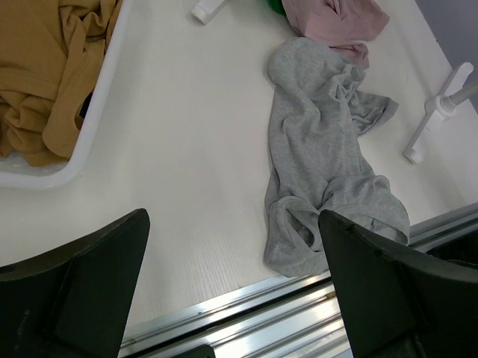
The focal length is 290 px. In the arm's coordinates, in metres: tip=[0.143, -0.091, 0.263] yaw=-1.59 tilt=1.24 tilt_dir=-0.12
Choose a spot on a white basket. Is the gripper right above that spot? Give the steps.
White basket: pixel (17, 174)
Going straight down, the gripper lands at: (181, 261)
Gap right in the picture ≈ -0.166 m
Gap up in the picture ≈ 0.062 m
Picture right, in the arm's axes = (cos(yaw), sin(yaw)) = (cos(-1.59), sin(-1.59)) = (-0.019, -1.000)
Picture up, in the arm's axes = (-sin(yaw), cos(yaw)) = (1.000, -0.019)
Move = gap right × picture right + gap up × picture up = -0.166 × (-0.019, -1.000) + 0.062 × (1.000, -0.019) = (0.065, 0.165) m
Target = tip + move = (0.143, -0.091) + (0.065, 0.165) = (0.208, 0.074) m
Length of the move = √(0.065² + 0.165²) = 0.177 m
Lined up (within 0.02 m)? 0.177 ≥ 0.02, so no
